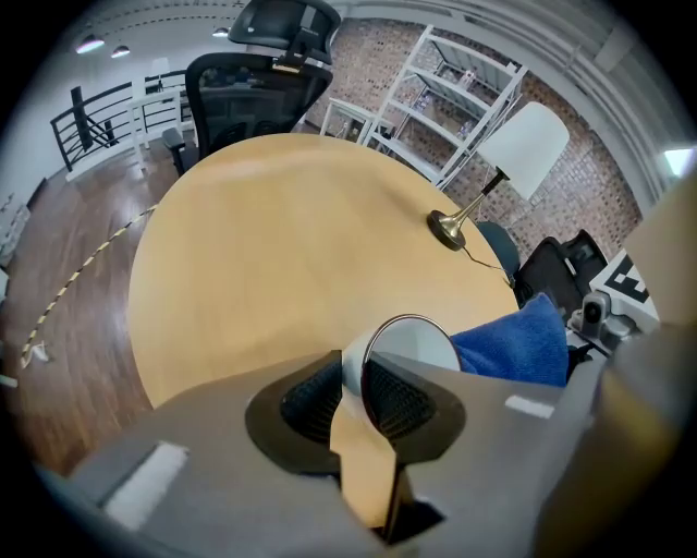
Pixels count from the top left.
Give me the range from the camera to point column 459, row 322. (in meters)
I'd estimate 0.261 meters.
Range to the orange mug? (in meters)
This photo doesn't show any orange mug.
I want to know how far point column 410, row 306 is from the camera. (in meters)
Somewhere near 0.233 meters.
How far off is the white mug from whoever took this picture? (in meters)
About 0.118 meters.
